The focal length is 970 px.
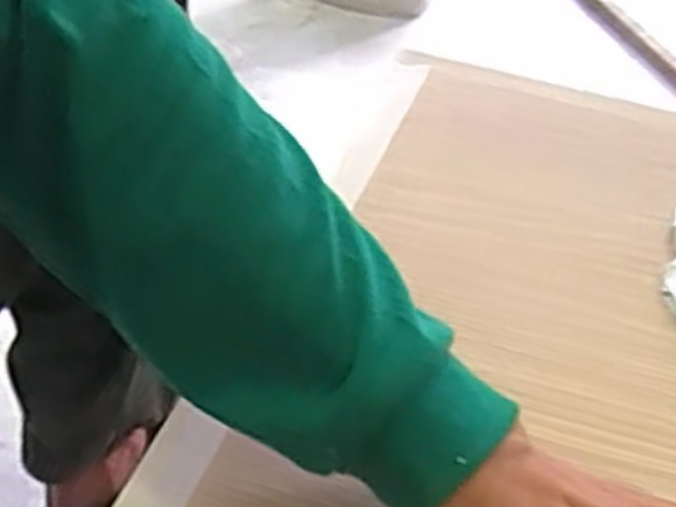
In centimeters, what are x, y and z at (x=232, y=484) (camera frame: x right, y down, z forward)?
(-4.1, 9.2, 38.9)

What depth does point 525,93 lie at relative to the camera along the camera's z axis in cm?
57.7

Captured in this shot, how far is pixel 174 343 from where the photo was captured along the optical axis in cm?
33.3

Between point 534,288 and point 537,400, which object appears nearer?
point 537,400

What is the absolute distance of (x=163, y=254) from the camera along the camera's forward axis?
0.32 m

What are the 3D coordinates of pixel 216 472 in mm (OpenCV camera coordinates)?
(-48, 88, 393)

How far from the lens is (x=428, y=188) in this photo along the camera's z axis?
0.52 meters

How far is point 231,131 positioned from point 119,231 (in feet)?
0.16

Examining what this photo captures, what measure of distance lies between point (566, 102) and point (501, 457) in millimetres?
306

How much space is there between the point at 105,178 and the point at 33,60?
3.9 cm

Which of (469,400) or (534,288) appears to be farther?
(534,288)

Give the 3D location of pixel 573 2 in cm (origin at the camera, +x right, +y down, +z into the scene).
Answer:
(33.6, -35.6, 137.3)

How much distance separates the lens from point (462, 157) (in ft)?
1.75

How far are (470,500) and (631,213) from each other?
0.24m

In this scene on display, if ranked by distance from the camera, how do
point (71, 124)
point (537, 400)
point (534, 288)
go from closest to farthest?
point (71, 124) < point (537, 400) < point (534, 288)

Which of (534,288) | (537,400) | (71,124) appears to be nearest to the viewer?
(71,124)

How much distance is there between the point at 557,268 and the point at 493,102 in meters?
0.14

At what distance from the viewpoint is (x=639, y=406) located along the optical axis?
1.342ft

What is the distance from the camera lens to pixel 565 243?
484 mm

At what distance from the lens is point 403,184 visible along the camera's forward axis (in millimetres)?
516

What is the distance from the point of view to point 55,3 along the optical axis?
0.30m

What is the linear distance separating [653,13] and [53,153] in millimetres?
1321

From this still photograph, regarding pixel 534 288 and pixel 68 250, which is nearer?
pixel 68 250
